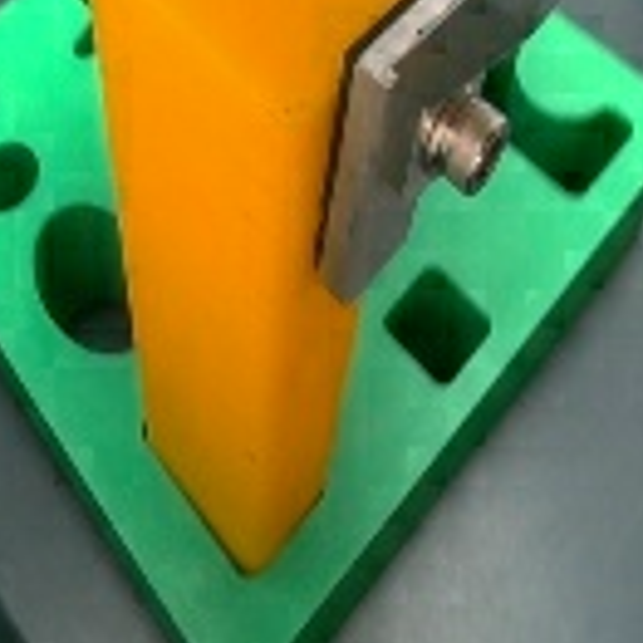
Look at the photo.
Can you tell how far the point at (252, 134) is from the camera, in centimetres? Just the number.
11.4
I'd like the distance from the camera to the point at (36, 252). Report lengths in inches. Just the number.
10.7
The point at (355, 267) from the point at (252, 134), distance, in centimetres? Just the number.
2.5
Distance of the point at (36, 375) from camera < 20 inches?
yep
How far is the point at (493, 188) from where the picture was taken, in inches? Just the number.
11.3
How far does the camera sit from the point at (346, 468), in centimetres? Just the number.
24.1
